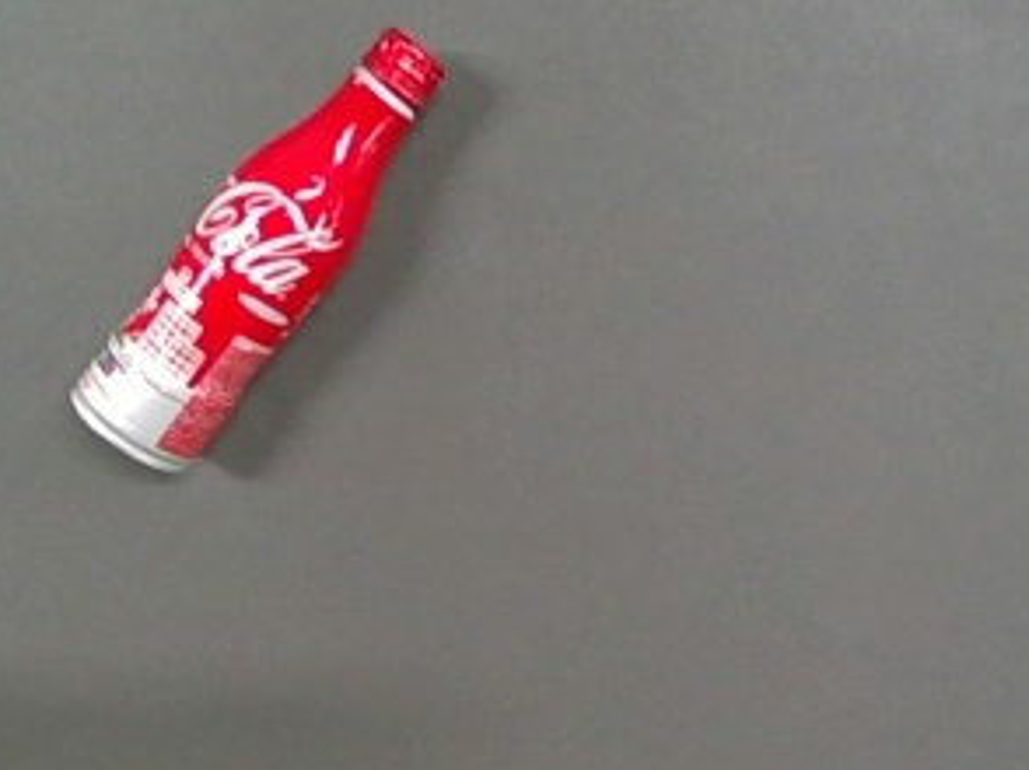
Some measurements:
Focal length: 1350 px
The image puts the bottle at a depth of 489 millimetres.
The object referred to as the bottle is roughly 184 millimetres long.
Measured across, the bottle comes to 49 millimetres.
